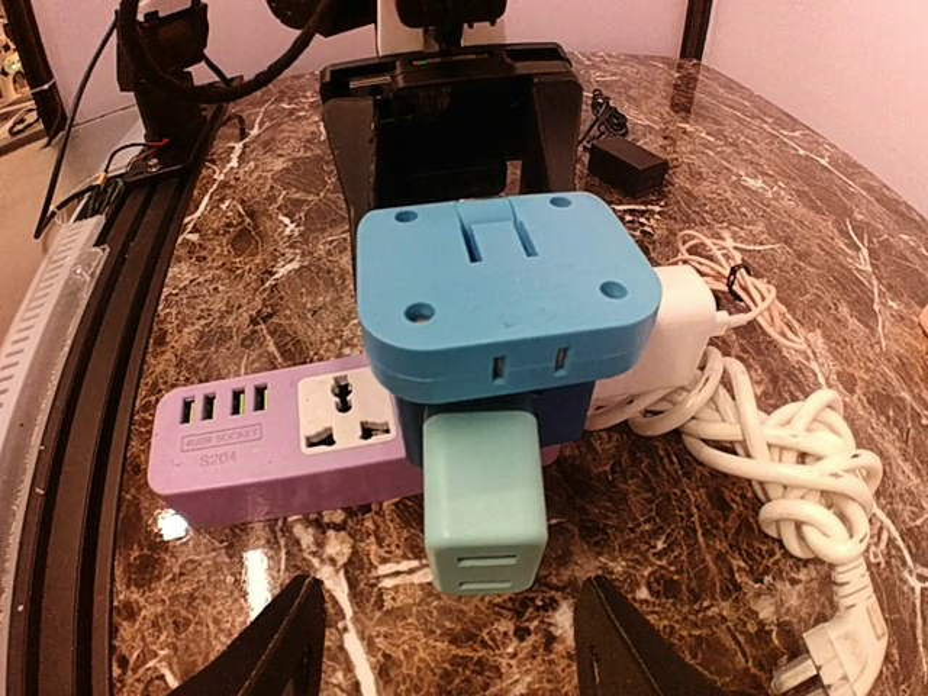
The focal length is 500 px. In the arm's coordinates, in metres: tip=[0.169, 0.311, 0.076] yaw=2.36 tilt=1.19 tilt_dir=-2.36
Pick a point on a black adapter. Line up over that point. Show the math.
Black adapter: at (630, 167)
Going straight down, the gripper lands at: (452, 648)
Gap right in the picture: about 0.126 m
Gap up in the picture: about 0.284 m
Picture right, in the arm's axes = (cos(yaw), sin(yaw)) = (cos(2.36), sin(2.36)) = (-0.710, 0.704)
Picture up, in the arm's axes = (-sin(yaw), cos(yaw)) = (-0.704, -0.710)
Move = gap right * picture right + gap up * picture up = 0.126 * (-0.710, 0.704) + 0.284 * (-0.704, -0.710) = (-0.289, -0.113) m
Goal = tip + move = (0.169, 0.311) + (-0.289, -0.113) = (-0.120, 0.198) m
Length of the move = sqrt((-0.289)^2 + (-0.113)^2) = 0.310 m
Already lined up (within 0.02 m)? 0.310 >= 0.02, so no
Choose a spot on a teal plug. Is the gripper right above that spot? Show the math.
Teal plug: at (482, 463)
Going straight down, the gripper lands at: (452, 648)
Gap right in the picture: about 0.007 m
Gap up in the picture: about 0.027 m
Picture right, in the arm's axes = (cos(yaw), sin(yaw)) = (cos(2.36), sin(2.36)) = (-0.710, 0.704)
Picture up, in the arm's axes = (-sin(yaw), cos(yaw)) = (-0.704, -0.710)
Move = gap right * picture right + gap up * picture up = 0.007 * (-0.710, 0.704) + 0.027 * (-0.704, -0.710) = (-0.024, -0.014) m
Goal = tip + move = (0.169, 0.311) + (-0.024, -0.014) = (0.145, 0.297) m
Length of the move = sqrt((-0.024)^2 + (-0.014)^2) = 0.028 m
Lined up (within 0.02 m)? 0.028 >= 0.02, so no
